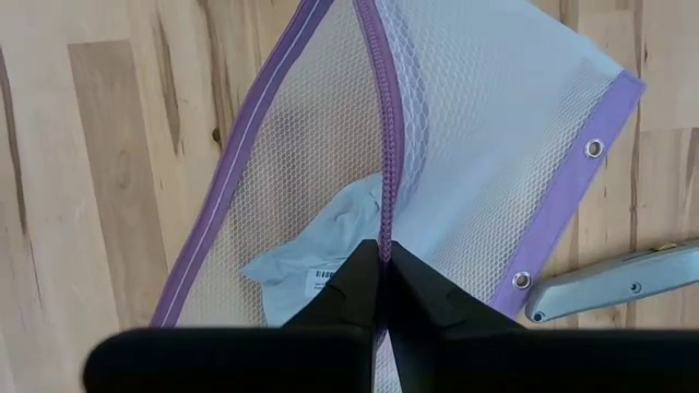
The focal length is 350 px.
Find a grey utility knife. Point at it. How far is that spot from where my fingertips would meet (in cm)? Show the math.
Where the fingertips would meet: pixel (382, 257), depth: about 10.9 cm
Grey utility knife: pixel (644, 273), depth: about 24.6 cm
Ahead = object depth - fingertip depth = 24.6 - 10.9 = 13.7 cm
Right of the fingertips: about 19.9 cm
Down from the fingertips: about 3.5 cm
Total distance = sqrt(ahead^2 + right^2 + down^2) = sqrt(13.7^2 + 19.9^2 + 3.5^2) = 24.4 cm
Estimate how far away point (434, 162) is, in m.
0.232
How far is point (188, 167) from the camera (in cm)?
25.1
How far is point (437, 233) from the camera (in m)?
0.238
